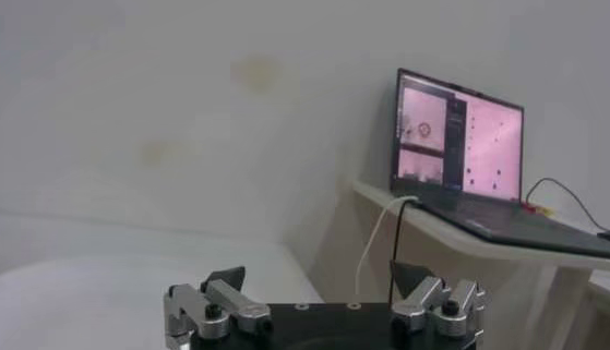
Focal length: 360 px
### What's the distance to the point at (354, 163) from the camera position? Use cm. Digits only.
78.6

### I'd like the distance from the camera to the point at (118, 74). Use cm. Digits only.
61.2

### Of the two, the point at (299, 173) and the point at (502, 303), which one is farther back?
point at (502, 303)

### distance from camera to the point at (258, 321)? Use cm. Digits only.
14.3

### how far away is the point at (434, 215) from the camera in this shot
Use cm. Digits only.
57.0

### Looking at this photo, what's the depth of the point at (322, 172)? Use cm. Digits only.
76.6

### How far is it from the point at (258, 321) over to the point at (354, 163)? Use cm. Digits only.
66.1

